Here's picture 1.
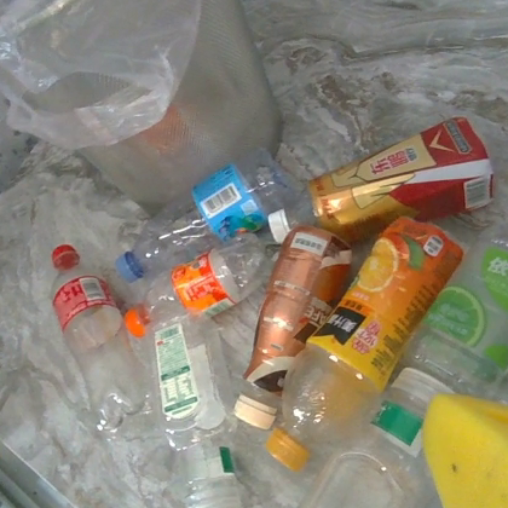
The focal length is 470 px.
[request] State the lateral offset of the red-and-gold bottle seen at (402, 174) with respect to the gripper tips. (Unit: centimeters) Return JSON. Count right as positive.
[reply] {"right_cm": 16.3}
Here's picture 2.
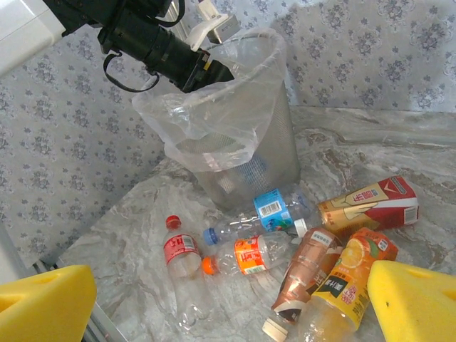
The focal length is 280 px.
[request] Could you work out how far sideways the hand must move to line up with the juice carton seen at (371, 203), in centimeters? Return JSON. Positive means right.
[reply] {"right_cm": 21.3}
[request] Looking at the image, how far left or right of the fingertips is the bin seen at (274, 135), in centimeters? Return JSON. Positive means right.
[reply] {"right_cm": 7.8}
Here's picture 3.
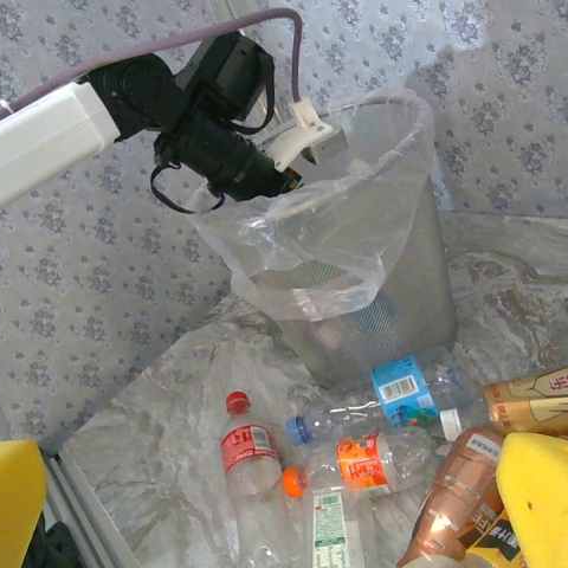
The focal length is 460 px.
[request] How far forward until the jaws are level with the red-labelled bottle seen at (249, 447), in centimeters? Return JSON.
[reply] {"value_cm": 30.8}
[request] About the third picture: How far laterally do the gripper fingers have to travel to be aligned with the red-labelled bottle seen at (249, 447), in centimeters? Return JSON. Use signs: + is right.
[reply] {"right_cm": -1.9}
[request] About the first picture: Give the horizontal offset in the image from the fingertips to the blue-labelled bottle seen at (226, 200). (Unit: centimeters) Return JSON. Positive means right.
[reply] {"right_cm": 2.7}
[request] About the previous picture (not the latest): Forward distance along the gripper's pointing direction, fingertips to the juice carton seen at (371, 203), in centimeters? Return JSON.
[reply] {"value_cm": 28.3}
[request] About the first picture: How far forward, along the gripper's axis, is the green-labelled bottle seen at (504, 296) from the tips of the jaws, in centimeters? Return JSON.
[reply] {"value_cm": 18.9}
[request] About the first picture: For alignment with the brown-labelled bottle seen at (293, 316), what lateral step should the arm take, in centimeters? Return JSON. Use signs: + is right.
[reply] {"right_cm": 7.5}
